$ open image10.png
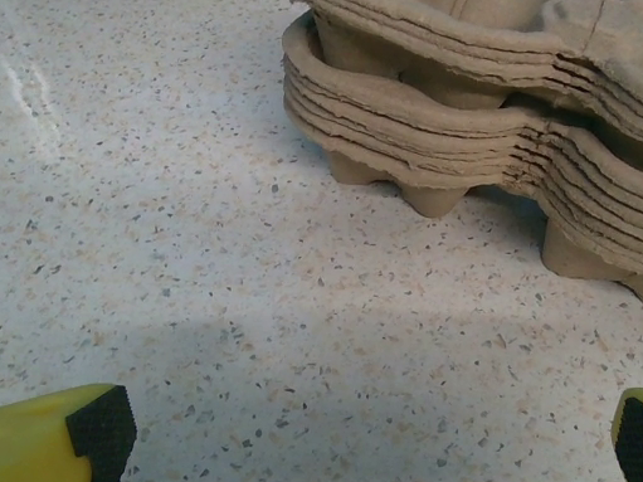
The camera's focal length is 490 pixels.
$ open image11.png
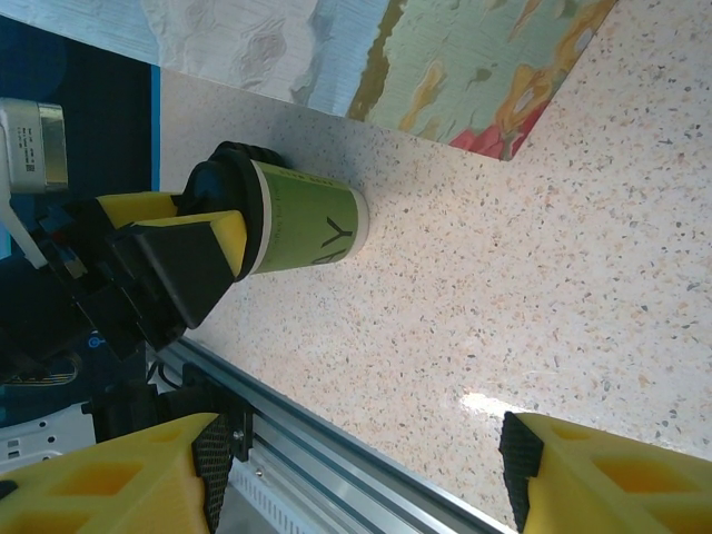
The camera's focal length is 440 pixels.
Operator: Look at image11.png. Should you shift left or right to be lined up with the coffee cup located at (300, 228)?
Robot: The answer is left.
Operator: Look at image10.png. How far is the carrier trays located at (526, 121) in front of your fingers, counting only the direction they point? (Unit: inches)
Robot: 3.7 in in the pointing direction.
